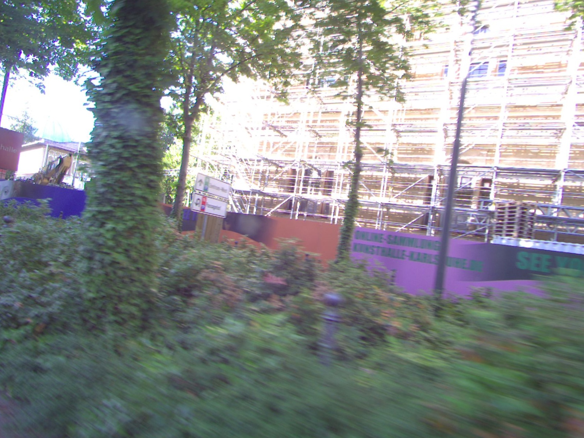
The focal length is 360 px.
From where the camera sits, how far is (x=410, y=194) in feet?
67.3

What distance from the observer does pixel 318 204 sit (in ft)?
75.5

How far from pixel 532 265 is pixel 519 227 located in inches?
275

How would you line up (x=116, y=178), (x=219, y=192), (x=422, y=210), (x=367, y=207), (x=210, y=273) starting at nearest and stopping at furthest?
(x=116, y=178) < (x=210, y=273) < (x=219, y=192) < (x=422, y=210) < (x=367, y=207)

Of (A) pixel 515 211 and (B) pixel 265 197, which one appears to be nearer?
(A) pixel 515 211

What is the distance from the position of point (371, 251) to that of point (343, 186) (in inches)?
528

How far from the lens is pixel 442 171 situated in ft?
61.2

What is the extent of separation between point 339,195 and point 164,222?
19.4 metres

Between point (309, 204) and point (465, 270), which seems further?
point (309, 204)

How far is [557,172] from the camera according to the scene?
51.8 ft

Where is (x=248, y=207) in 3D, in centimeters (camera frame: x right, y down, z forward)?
(-259, -65, 2137)

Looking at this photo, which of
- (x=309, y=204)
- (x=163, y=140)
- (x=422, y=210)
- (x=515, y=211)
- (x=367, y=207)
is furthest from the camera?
(x=309, y=204)

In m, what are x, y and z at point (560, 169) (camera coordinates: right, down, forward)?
(11.36, -1.99, 15.32)

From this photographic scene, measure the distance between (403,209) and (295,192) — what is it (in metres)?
6.11

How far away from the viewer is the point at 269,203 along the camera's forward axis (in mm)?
24712

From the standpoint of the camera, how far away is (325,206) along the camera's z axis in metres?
23.4

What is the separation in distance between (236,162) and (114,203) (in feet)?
72.1

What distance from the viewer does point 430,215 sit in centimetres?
2054

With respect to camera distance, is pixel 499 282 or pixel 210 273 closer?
pixel 210 273

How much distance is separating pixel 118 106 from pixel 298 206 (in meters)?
17.9

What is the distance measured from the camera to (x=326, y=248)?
9911 millimetres

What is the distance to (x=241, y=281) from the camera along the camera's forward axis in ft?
20.6

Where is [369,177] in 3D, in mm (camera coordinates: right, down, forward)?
(4653, -2372, 21703)
